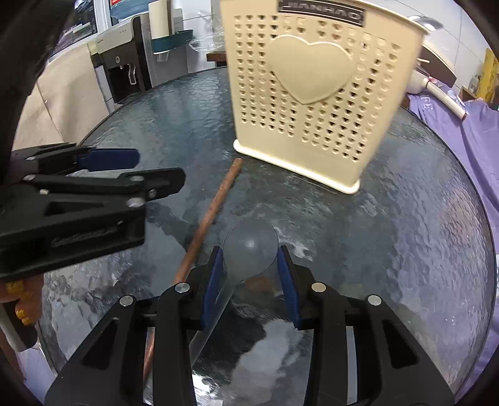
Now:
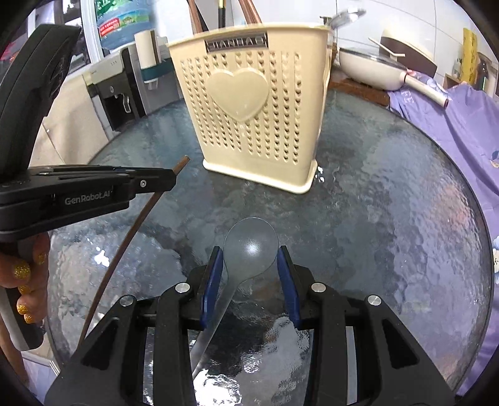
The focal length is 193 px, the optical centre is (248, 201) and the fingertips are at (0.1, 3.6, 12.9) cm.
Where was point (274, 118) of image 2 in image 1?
[347, 108]
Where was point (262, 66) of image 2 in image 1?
[351, 45]
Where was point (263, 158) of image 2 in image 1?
[317, 149]
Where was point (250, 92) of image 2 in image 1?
[327, 70]
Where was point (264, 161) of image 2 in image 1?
[318, 153]
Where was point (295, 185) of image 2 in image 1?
[345, 185]
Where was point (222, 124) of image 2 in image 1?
[274, 101]
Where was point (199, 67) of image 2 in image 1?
[261, 28]
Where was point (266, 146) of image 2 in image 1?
[326, 136]
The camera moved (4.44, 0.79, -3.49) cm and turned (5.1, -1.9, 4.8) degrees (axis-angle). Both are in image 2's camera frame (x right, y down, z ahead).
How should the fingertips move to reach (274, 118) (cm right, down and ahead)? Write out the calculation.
Same point in image 1: (347, 108)
Lens distortion: too large to triangulate
Depth ≈ 14.6 cm
Right of the camera ≈ 2.1 cm
Down from the camera ≈ -6.8 cm
From the fingertips = (right, down, depth) − fingertips = (2.1, -6.8, 14.6) − (0.1, 3.6, 12.9) = (2.0, -10.4, 1.7) cm
Between the fingers? no
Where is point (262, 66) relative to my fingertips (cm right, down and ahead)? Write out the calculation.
Same point in image 1: (351, 45)
Lens distortion: too large to triangulate
Depth ≈ 11.3 cm
Right of the camera ≈ 1.0 cm
Down from the camera ≈ -9.7 cm
From the fingertips = (right, down, depth) − fingertips = (1.0, -9.7, 11.3) − (0.1, 3.6, 12.9) = (0.9, -13.3, -1.6) cm
Between the fingers? no
